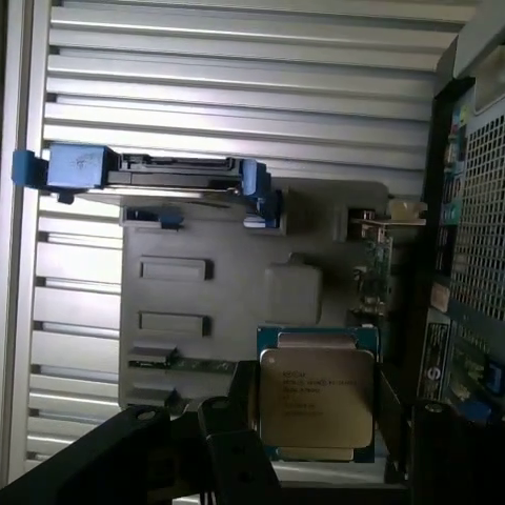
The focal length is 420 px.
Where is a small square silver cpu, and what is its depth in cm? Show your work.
Location: (316, 391)
Opposite edges: (315, 448), (317, 349)
Size in pixels = √((317 − 315)² + (448 − 349)²) = 99 px
Physical size ≈ 3.2 cm
Distance = focal length × physical size / size in pixels = 420 × 3.2 / 99 = 13.6 cm
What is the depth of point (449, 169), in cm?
30.5
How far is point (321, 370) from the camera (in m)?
0.135
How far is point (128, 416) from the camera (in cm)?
9.5
